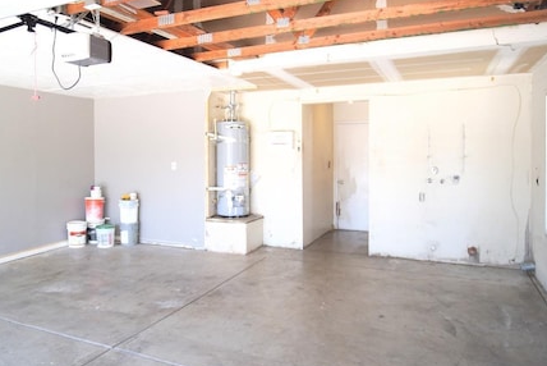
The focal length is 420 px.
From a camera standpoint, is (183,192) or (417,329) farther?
(183,192)

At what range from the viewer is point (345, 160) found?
8.00m

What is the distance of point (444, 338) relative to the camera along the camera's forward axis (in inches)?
134

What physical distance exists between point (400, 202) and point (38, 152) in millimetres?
5045

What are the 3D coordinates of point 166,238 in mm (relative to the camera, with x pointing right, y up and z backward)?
(-1647, -848, -6291)

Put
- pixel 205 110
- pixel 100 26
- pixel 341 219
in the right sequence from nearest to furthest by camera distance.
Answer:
1. pixel 100 26
2. pixel 205 110
3. pixel 341 219

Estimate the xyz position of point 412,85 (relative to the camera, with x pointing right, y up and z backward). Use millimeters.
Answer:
(1797, 1299, -5724)

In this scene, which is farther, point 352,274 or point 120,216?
point 120,216

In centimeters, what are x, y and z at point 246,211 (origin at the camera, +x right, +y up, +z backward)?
(-43, -42, -622)

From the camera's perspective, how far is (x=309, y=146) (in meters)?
6.54

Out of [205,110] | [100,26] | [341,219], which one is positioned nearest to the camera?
[100,26]

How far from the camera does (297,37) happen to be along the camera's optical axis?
3913 millimetres

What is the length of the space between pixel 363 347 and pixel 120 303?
219 centimetres

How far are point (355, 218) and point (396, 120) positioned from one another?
8.66ft

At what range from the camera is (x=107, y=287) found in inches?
170

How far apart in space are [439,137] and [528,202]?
124cm

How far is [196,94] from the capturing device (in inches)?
236

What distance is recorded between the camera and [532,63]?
4744 millimetres

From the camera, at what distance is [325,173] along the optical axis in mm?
7428

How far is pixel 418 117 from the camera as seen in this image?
5.75 m

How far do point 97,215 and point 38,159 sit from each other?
1.25 meters

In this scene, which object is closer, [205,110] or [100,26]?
[100,26]

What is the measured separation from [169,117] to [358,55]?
317 centimetres
